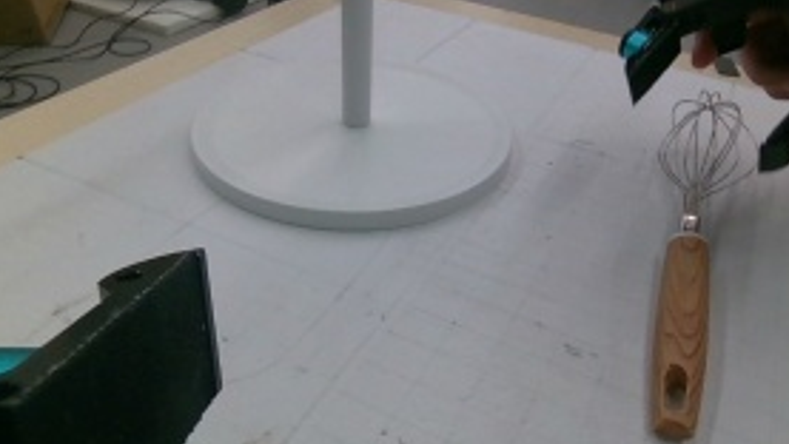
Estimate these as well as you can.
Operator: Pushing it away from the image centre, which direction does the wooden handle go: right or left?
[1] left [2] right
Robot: [2] right
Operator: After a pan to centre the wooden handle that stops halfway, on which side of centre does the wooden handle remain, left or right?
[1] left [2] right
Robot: [2] right
